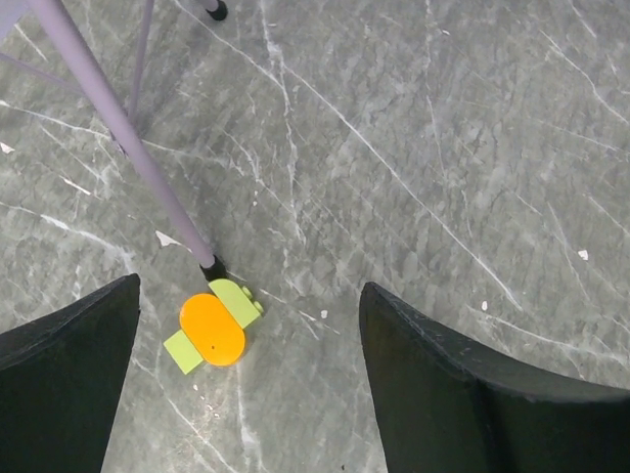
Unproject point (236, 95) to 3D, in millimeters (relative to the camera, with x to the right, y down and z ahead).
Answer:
(-81, -145, 450)

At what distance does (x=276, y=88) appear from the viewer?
0.455m

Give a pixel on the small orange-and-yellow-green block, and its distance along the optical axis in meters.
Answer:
[213, 329], 0.351 meters

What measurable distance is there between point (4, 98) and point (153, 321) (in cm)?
29.2

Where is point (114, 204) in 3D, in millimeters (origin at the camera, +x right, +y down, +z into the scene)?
(-194, -31, 408)

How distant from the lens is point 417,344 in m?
0.096

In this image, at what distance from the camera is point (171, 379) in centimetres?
36.9

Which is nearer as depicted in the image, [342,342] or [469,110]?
[342,342]

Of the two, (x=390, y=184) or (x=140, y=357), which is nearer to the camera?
(x=140, y=357)

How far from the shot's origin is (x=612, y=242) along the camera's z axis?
435 millimetres

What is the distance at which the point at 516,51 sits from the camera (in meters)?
0.487

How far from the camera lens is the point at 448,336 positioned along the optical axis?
102 millimetres

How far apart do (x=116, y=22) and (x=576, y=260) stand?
1.726 feet

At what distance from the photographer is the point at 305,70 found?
18.24 inches

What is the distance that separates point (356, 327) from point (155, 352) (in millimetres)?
178

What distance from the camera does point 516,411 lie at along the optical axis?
0.201ft

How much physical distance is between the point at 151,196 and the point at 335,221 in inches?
7.02

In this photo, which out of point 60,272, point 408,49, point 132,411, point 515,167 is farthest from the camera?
point 408,49
